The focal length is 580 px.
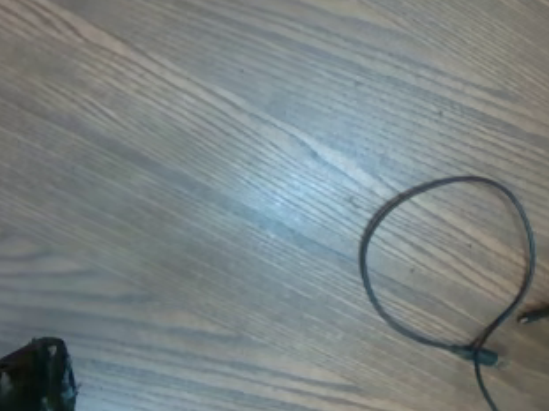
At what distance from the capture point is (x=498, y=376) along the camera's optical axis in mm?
486

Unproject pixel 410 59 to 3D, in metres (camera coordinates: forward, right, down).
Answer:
(0.474, 0.116, -0.125)

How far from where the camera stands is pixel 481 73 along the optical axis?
482 mm

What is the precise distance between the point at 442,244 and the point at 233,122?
20.1 centimetres

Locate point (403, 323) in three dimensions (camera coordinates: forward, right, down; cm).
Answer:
(47.6, 10.8, 9.9)

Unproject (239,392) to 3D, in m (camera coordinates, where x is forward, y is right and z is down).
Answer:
(0.461, -0.025, 0.144)

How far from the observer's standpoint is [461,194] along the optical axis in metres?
0.481

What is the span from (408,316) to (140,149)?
9.98 inches

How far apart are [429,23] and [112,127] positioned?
0.274 meters

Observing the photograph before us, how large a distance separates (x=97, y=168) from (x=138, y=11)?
0.405 ft

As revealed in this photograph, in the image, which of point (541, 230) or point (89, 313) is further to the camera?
point (541, 230)

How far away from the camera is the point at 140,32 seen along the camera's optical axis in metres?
0.450

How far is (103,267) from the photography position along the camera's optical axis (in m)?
0.449

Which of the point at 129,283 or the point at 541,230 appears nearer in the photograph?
the point at 129,283

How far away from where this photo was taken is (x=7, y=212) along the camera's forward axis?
0.442m

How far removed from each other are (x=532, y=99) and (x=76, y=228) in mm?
393

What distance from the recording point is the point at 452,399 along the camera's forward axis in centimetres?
48.1

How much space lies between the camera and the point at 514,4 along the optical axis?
485mm

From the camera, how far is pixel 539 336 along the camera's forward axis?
49.0 centimetres

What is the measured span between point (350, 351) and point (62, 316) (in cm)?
21.8
